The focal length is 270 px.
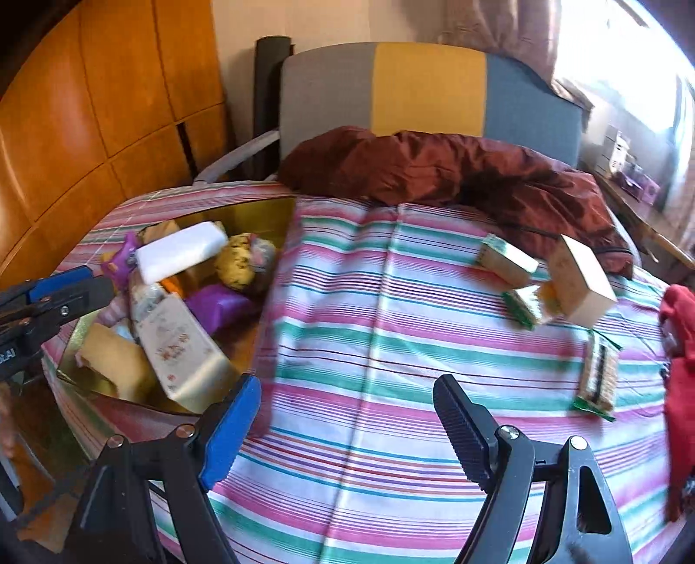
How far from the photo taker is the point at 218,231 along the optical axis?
0.253 meters

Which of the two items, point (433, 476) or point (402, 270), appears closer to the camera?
point (433, 476)

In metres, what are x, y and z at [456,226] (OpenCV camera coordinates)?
(0.157, -0.112, 0.347)

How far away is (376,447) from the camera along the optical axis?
173 mm

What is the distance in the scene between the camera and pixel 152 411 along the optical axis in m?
0.145

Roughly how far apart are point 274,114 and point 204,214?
901 millimetres

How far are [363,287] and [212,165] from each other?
2.390ft

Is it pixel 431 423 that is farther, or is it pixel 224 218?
pixel 224 218

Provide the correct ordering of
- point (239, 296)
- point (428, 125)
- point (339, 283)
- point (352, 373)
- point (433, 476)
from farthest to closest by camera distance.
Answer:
point (428, 125), point (339, 283), point (239, 296), point (352, 373), point (433, 476)

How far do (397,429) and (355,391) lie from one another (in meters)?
0.045

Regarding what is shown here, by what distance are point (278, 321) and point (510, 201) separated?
355 mm

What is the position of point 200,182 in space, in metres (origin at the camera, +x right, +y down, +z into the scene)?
(-0.426, -0.356, 0.639)

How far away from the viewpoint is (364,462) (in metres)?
0.165

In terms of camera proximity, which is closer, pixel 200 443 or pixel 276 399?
pixel 200 443

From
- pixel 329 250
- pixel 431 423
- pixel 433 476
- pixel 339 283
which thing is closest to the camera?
pixel 433 476

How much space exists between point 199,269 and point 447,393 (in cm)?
27.9

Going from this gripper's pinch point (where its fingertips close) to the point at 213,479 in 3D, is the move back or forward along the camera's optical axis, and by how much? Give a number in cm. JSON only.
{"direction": "back", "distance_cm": 7.0}

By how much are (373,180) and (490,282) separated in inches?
8.08

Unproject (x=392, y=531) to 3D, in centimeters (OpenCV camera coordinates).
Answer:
(3.1, 15.3, 13.0)

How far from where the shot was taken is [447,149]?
31.4 centimetres

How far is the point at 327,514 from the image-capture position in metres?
0.140

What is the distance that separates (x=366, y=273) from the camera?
0.944 ft

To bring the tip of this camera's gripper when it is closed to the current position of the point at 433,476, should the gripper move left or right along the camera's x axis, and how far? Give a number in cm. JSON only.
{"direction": "right", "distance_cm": 6.1}

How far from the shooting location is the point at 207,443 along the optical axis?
65 millimetres

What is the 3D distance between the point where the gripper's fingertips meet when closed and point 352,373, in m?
0.086

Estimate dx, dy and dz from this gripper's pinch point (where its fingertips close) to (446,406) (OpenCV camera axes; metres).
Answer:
(0.039, 0.005, -0.032)

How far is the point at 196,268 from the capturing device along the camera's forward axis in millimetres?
267
